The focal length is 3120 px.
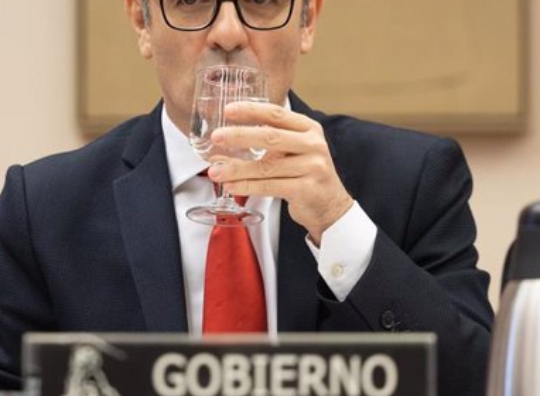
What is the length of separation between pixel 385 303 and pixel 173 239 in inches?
34.0

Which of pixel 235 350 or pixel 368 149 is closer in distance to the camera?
pixel 235 350

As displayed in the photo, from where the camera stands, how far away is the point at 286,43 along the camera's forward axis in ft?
15.7

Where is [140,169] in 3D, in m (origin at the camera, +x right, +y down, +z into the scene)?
(-0.21, -0.05, 5.13)

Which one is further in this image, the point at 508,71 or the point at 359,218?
the point at 508,71

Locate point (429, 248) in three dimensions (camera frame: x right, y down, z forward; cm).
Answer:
(25, 8, 490)

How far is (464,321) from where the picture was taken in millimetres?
4337

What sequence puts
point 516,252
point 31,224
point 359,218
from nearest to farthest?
point 516,252, point 359,218, point 31,224

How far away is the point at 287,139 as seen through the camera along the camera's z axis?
4.01 metres

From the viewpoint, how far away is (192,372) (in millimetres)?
2299

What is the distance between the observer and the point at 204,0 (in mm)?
4795

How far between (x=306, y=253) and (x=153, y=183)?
14.3 inches

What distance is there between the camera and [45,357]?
232cm

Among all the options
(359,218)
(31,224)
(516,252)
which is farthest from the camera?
(31,224)

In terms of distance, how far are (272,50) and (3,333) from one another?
626mm

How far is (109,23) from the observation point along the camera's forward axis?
7088 mm

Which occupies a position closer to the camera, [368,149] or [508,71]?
[368,149]

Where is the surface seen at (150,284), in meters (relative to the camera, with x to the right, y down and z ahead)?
(-0.18, 0.13, 4.81)

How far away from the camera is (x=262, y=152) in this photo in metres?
4.04

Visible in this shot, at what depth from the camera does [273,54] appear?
476 centimetres

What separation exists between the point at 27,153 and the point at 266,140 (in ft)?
10.8

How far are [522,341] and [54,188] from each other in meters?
2.63

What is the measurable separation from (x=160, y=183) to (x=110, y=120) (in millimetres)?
1995
